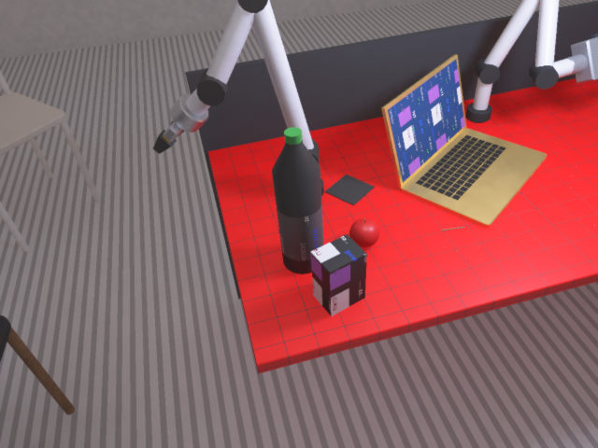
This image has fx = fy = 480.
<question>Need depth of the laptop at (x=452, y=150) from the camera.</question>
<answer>Depth: 1260 mm.</answer>
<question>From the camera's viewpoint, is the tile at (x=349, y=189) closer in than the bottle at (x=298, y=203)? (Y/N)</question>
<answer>N</answer>
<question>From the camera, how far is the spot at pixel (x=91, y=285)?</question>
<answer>I'd estimate 1890 mm.</answer>
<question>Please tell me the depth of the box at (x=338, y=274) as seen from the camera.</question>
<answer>The depth is 844 mm.</answer>
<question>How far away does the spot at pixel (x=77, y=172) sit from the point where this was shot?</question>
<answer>Roughly 2477 mm from the viewpoint.</answer>
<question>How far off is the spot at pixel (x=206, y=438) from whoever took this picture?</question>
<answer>Depth: 1412 mm.</answer>
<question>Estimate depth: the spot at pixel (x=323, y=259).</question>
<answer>Approximately 848 mm.</answer>
